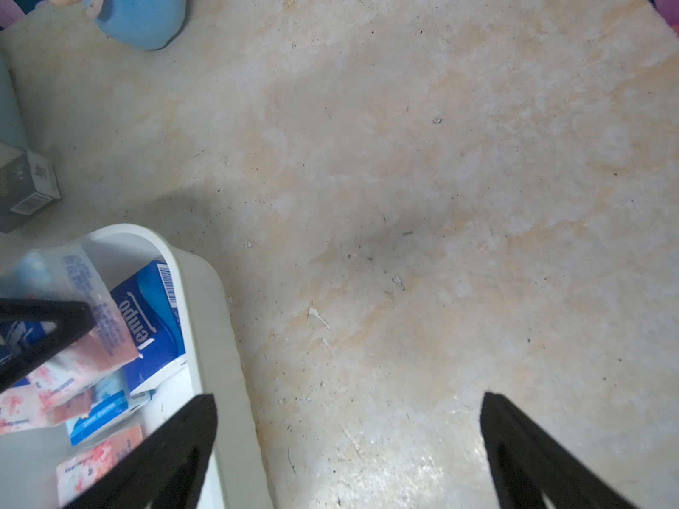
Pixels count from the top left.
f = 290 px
Which way is the white shallow plastic tray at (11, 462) from the fingertips, left or right, and how far (mm)? Use a full sentence.
The left-right offset of the white shallow plastic tray with respect to the end effector is 210 mm to the left.
Report the horizontal and vertical correction that brings the gripper in line with the pink-and-white blossom-printed packet at (79, 472). In mm, please. Use a full sentence.
The planar move that aligns the end effector with the pink-and-white blossom-printed packet at (79, 472) is 173 mm to the left and 122 mm down.
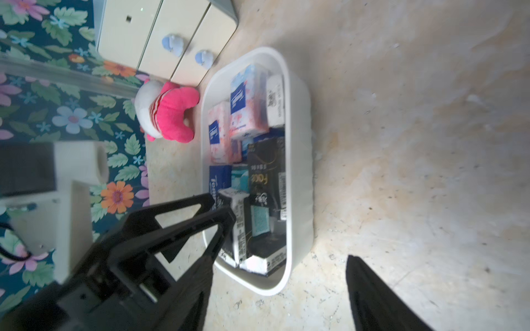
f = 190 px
Which way is the white storage box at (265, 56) from the fingertips, left or right, and how far (mm)? Use a full sentence.
The left-right offset of the white storage box with respect to the end effector is 7 mm to the left.
